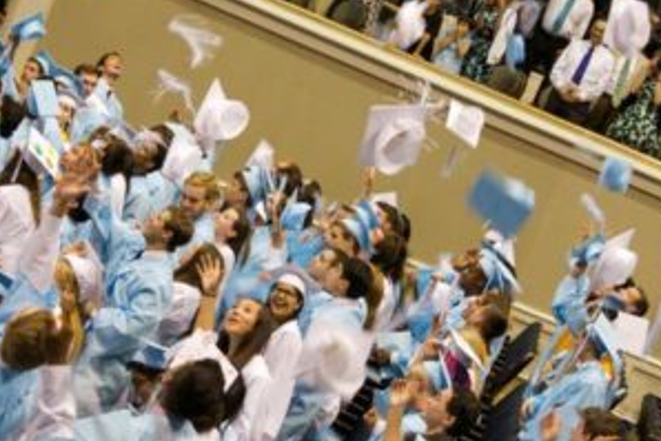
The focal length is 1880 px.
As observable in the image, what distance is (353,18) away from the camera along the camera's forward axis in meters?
16.4

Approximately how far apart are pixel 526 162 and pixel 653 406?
119 inches

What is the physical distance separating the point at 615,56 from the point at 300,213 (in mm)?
4616

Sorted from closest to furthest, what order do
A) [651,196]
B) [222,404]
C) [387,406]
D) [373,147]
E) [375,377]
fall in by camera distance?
[222,404] → [387,406] → [375,377] → [373,147] → [651,196]

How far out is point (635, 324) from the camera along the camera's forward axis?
11.5 m

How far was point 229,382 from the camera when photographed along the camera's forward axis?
22.6 feet

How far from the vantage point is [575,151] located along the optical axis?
1595 cm

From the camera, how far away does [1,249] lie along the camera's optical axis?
8385mm

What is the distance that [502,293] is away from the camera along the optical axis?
1172 cm

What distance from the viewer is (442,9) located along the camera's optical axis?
646 inches

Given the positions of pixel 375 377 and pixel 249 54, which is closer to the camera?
pixel 375 377

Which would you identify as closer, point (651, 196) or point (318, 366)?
point (318, 366)

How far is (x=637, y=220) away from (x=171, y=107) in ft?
13.5

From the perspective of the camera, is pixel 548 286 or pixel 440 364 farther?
pixel 548 286

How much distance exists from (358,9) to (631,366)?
3815 millimetres

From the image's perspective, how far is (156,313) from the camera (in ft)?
25.2

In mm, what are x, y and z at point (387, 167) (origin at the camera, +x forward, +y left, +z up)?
(13206, -395, 373)

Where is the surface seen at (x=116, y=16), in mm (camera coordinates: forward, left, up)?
(16232, 1860, 1775)

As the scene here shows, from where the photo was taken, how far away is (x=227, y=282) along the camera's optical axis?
960cm

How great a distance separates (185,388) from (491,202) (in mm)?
7893

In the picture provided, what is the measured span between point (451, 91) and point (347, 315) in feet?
24.2

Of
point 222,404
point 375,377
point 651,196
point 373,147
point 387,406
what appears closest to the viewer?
point 222,404

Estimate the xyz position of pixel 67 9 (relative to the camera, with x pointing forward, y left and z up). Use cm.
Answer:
(1637, 231, 185)
